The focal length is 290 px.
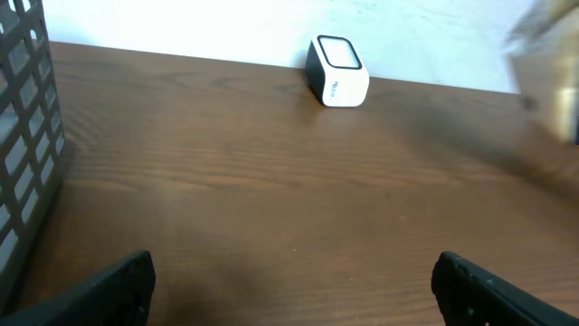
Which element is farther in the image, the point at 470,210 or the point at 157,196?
the point at 470,210

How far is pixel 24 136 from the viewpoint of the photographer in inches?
7.33

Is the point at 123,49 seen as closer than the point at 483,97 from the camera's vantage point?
Yes

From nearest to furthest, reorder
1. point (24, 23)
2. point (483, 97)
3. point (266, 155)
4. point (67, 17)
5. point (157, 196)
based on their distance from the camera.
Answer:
1. point (24, 23)
2. point (157, 196)
3. point (266, 155)
4. point (67, 17)
5. point (483, 97)

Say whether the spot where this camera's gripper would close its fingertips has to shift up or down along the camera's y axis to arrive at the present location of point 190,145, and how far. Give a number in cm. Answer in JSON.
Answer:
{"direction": "up", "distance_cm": 5.6}

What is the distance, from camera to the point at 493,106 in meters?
0.70

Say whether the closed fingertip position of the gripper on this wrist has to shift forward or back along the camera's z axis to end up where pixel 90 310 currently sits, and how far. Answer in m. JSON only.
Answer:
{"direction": "back", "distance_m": 0.029}

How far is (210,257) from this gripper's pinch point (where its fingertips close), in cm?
17.9

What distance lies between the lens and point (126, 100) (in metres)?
0.40

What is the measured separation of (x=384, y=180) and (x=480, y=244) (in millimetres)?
132

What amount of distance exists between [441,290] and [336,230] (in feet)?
0.72

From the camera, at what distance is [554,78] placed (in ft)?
0.90

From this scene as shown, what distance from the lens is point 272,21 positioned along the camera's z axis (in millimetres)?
543

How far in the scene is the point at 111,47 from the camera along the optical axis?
0.51 meters

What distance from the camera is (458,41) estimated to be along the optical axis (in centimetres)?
66.3

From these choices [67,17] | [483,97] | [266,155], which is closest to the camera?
[266,155]

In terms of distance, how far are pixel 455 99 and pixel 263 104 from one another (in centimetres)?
48.4

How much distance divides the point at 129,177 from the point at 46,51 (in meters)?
0.13

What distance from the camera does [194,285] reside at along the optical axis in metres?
0.23

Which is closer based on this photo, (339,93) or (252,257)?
(252,257)

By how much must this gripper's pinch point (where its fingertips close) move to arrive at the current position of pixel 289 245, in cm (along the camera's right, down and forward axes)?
(-0.1, 4.4, 18.5)

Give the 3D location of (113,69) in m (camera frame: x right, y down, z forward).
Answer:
(-0.276, -0.147, 0.453)

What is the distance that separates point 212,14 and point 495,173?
21.47 inches

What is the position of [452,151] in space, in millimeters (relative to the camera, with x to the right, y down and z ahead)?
(272, -21, 492)

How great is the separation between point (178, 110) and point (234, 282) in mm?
260

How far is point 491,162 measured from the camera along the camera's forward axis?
49.5 centimetres

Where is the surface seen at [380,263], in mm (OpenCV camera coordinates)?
(88, 98, 287)
